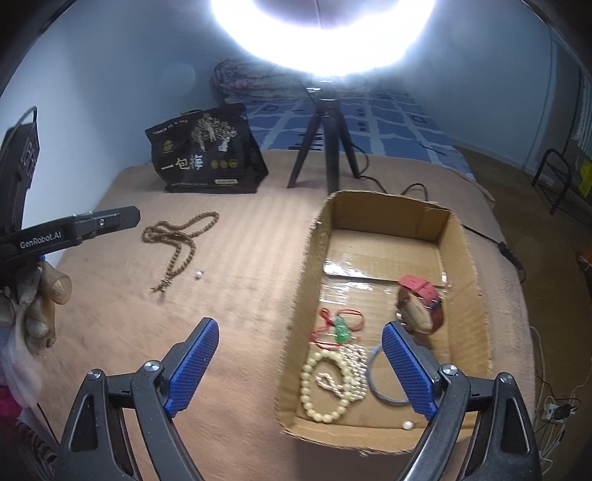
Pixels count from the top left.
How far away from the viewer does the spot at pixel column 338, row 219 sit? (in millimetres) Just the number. 298
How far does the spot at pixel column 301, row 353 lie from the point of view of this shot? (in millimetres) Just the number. 190
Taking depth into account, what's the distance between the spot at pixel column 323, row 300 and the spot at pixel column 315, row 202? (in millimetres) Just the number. 177
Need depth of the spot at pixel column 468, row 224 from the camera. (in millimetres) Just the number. 305
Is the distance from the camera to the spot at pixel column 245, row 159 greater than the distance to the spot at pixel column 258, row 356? Yes
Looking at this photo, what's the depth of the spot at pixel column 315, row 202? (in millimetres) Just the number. 359
